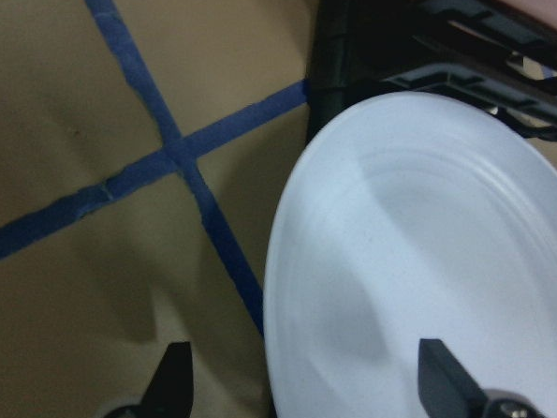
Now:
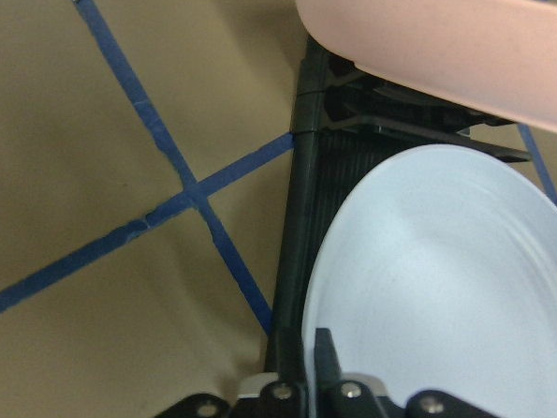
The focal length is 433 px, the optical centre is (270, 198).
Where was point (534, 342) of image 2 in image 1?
out of view
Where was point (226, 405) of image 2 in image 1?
on the gripper
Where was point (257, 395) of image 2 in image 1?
on the gripper
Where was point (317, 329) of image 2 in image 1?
on the gripper
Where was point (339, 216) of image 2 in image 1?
moved
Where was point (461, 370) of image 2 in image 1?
out of view
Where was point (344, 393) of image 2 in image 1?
on the gripper
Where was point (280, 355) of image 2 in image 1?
on the gripper
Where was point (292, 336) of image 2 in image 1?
on the gripper
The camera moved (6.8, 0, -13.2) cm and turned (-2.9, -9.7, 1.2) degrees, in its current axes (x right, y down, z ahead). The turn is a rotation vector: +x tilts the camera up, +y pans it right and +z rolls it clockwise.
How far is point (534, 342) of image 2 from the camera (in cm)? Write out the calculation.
Same point in image 1: out of view, so can't triangulate
Estimated depth ≈ 22.4 cm
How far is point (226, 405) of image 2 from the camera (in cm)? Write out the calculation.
Same point in image 1: it moves with the camera, so can't triangulate
Estimated depth ≈ 10.9 cm
